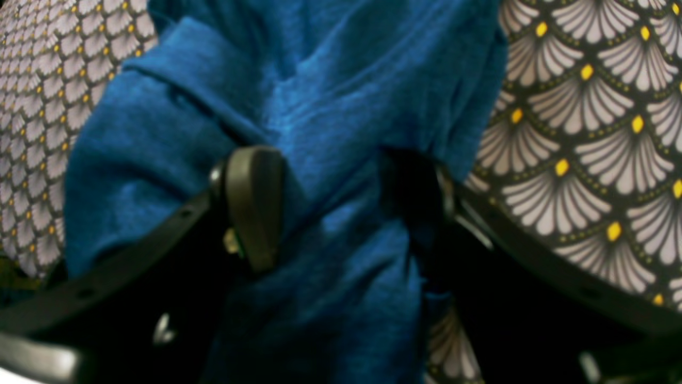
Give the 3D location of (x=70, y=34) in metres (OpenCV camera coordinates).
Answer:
(-0.234, -0.137, 0.248)

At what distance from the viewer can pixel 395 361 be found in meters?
0.092

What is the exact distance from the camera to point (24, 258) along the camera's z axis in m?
0.211

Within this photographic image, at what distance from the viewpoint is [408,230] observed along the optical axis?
10.1cm

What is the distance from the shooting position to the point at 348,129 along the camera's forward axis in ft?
0.320

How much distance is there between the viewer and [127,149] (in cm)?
10.0

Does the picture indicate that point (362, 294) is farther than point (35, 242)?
No

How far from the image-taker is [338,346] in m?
0.095

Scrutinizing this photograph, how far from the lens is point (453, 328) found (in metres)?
0.105

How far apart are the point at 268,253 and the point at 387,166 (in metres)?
0.049

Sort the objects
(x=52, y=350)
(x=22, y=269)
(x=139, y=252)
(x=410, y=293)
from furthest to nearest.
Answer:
(x=22, y=269) > (x=410, y=293) > (x=139, y=252) > (x=52, y=350)

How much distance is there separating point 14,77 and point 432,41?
1.251 ft

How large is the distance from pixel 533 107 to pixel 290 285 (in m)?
0.116

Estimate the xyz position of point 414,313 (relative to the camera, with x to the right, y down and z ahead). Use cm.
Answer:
(2.3, 3.8, 9.2)

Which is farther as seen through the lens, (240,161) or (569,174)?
(569,174)

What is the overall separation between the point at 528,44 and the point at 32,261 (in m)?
0.334

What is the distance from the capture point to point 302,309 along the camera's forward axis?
0.094m

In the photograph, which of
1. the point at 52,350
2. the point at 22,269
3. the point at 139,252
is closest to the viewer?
the point at 52,350

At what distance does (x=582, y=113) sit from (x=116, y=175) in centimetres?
17.3

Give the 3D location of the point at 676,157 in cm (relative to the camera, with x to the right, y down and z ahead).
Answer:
(11.6, -1.2, 9.9)

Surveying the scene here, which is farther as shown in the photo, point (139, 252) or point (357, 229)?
point (357, 229)

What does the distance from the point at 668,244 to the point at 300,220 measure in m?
0.123

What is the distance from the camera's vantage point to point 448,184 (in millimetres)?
83
